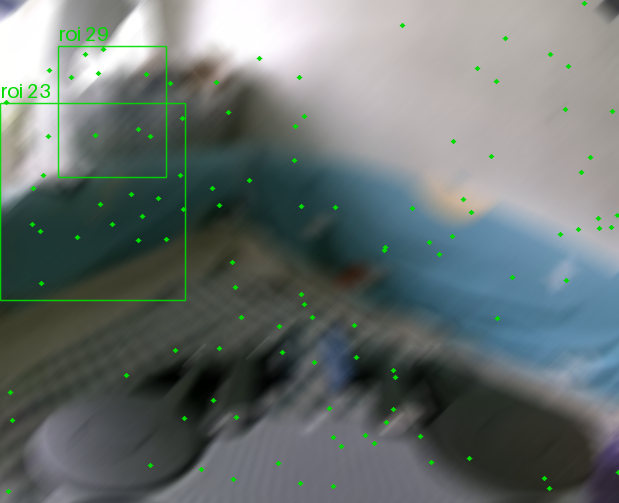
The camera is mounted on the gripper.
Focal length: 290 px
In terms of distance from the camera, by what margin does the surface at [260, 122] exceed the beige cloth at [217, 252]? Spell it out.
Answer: One hundred seventy millimetres.
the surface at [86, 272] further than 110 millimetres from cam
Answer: Yes.
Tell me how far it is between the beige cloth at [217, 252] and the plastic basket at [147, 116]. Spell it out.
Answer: Two hundred sixty-five millimetres.
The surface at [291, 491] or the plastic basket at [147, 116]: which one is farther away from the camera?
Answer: The plastic basket at [147, 116].
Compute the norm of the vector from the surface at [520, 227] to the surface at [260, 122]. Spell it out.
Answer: Five hundred thirty millimetres.
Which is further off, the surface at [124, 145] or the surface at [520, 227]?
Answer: The surface at [124, 145].
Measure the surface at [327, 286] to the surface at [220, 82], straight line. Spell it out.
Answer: Four hundred fifty millimetres.
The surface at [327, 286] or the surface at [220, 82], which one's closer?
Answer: The surface at [327, 286].
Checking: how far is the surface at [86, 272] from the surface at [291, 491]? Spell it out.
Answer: Three hundred sixty-eight millimetres.
